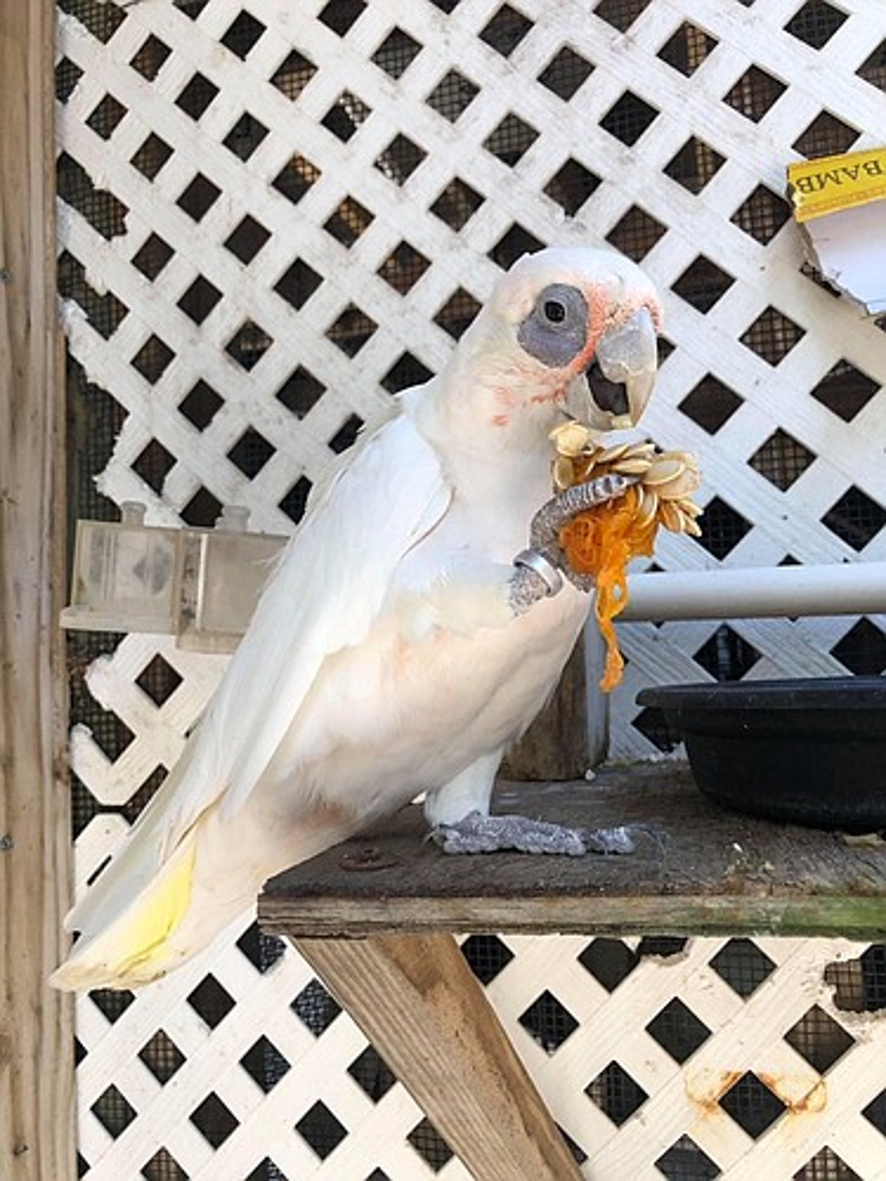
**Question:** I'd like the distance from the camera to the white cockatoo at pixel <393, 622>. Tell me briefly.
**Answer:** Looking through the camera, the white cockatoo at pixel <393, 622> is about 27.1 in away.

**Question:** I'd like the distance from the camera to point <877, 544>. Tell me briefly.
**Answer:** Looking through the camera, point <877, 544> is about 33.1 in away.

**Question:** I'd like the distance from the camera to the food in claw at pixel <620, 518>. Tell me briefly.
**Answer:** Looking through the camera, the food in claw at pixel <620, 518> is about 24.5 in away.

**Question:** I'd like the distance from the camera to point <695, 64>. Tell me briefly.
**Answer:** Looking through the camera, point <695, 64> is about 35.8 in away.

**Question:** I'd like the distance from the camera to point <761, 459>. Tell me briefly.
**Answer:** Looking through the camera, point <761, 459> is about 34.6 in away.

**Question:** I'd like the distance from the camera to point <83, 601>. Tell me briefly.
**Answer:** Looking through the camera, point <83, 601> is about 34.6 in away.

